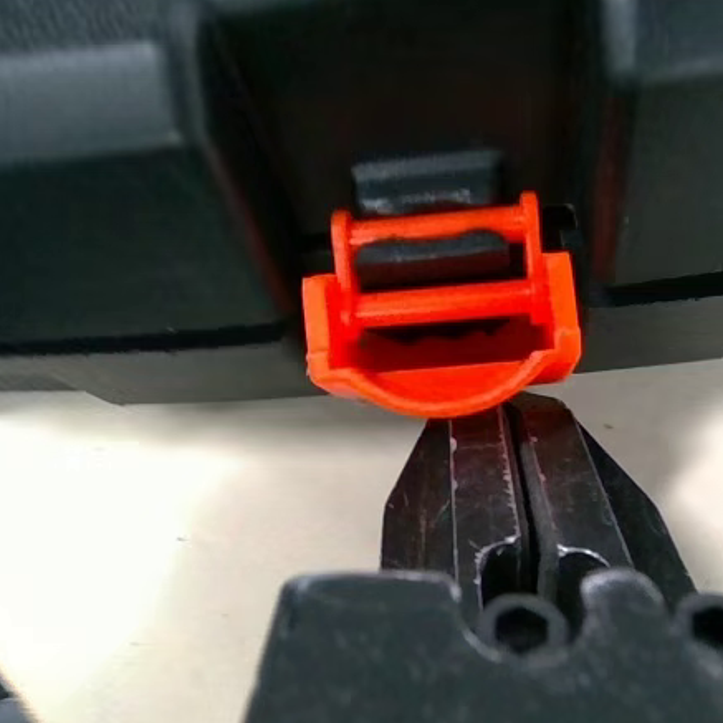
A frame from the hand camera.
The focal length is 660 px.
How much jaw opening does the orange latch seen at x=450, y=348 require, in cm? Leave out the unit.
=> 2.7
